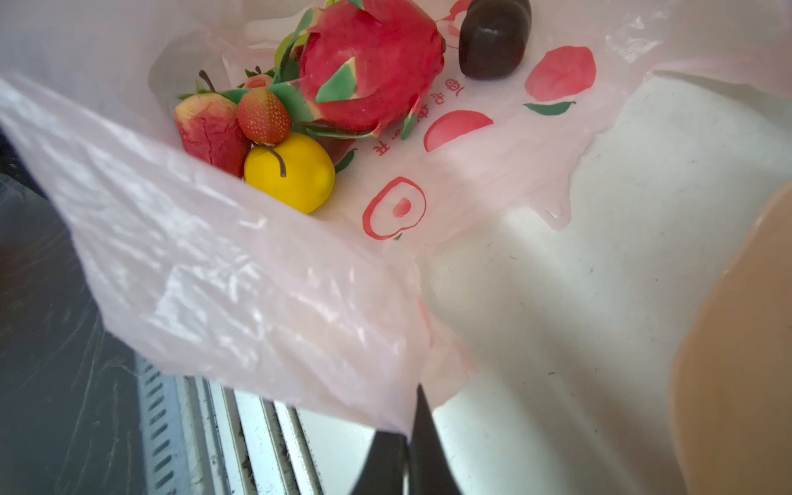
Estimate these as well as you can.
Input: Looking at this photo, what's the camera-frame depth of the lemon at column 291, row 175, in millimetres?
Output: Maybe 211 millimetres.
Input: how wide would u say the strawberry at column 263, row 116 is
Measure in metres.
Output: I'd say 0.034 metres.
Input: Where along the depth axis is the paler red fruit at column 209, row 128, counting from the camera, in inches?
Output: Maybe 7.7 inches.
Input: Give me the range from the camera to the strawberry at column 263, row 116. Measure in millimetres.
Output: Roughly 194 millimetres.
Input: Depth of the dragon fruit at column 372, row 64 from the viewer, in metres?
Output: 0.194 metres, roughly.
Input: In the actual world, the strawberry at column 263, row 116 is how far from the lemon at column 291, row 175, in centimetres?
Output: Around 4.1 centimetres, point to point.
